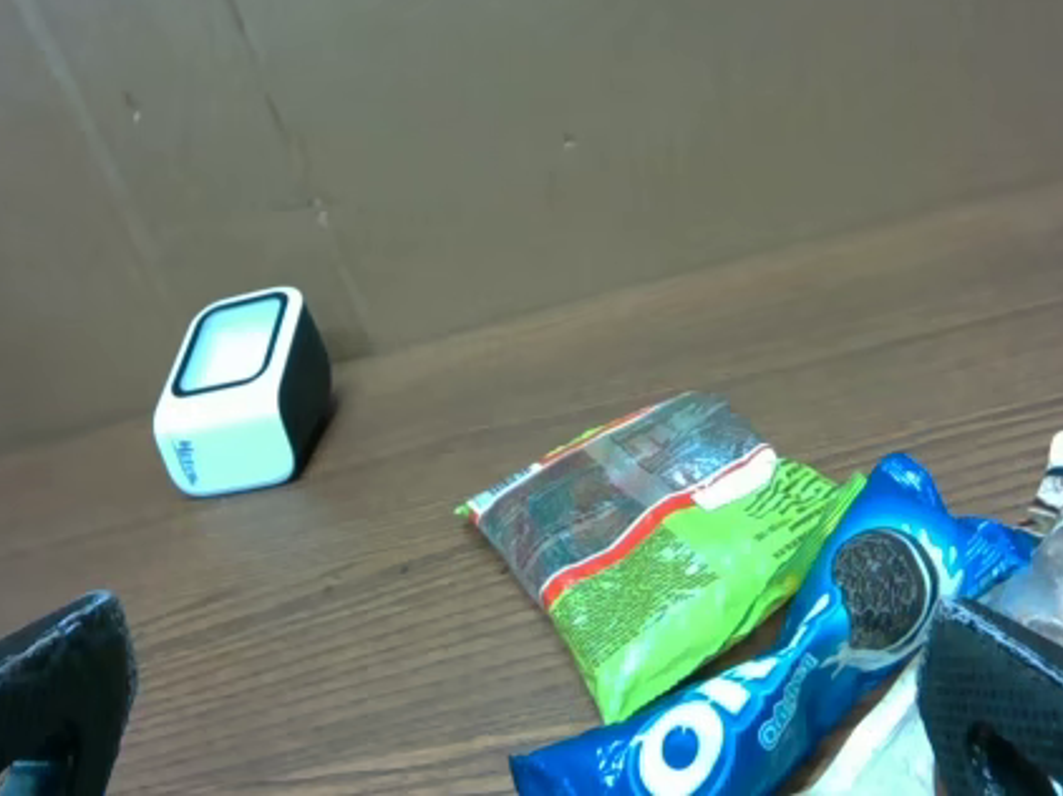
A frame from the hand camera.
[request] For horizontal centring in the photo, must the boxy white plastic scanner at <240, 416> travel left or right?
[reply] Right
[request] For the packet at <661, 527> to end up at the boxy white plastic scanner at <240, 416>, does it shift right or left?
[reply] Left
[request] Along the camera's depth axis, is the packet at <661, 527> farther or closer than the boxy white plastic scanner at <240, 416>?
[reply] Closer
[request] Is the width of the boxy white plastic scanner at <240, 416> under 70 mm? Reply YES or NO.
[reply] NO
